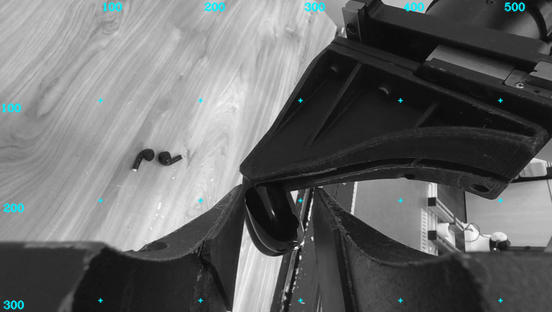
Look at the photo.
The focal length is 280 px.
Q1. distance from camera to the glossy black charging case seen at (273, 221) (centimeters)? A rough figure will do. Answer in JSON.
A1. {"answer_cm": 15}

